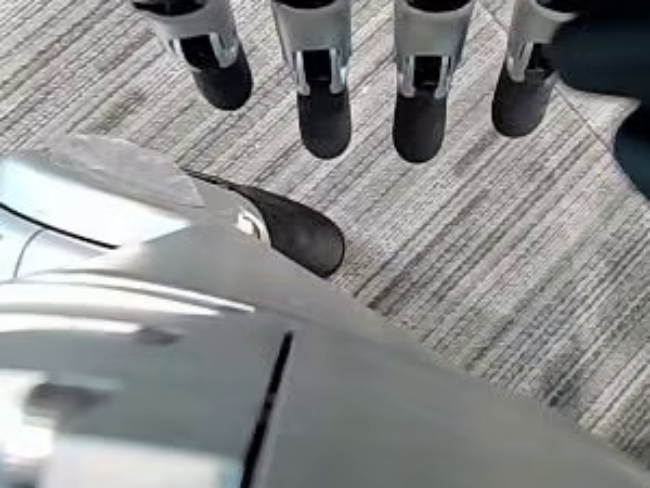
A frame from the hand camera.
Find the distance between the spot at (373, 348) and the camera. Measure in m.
0.147
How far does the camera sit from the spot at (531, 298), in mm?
525
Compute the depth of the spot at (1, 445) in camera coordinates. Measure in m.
0.102
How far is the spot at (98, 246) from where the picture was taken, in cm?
25.0
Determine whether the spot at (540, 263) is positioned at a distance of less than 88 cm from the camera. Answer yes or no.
Yes
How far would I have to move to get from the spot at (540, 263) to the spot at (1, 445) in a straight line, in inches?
18.8
